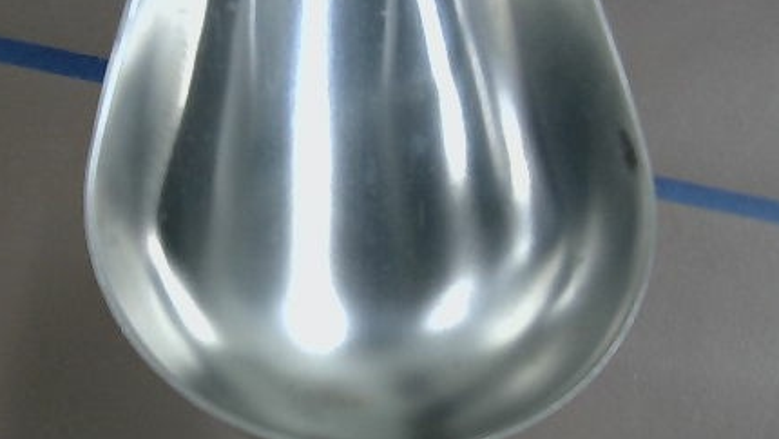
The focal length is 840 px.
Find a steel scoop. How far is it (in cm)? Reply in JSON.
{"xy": [370, 202], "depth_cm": 15.3}
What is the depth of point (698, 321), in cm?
38.1
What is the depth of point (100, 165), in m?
0.153
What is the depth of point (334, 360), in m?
0.145
